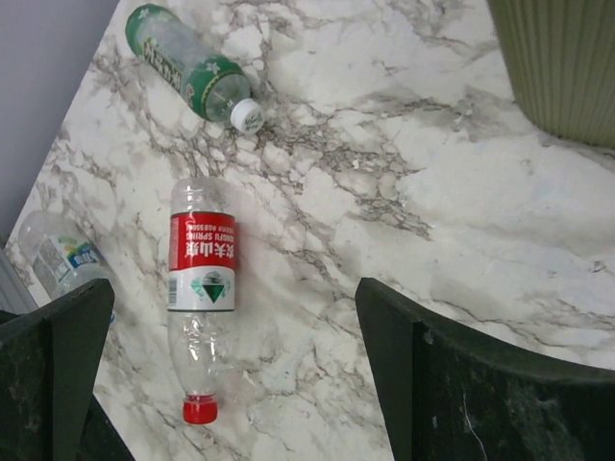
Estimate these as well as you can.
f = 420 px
[request] How should the green-labelled bottle at (207, 77) be displaced, using the camera's left/right, up/down and forward/back directions, so that it sits where the red label at (204, 230) is? A rough figure will do.
[reply] left by 0cm, down by 15cm and back by 1cm
[request] can you tell me if the white cap at (246, 114) is down or up from the red label at (204, 230) in the picture?
[reply] up
[request] Please determine whether the red cap at (201, 403) is within 18cm of the gripper's fingertips in straight-line distance. Answer yes or no.
[reply] no
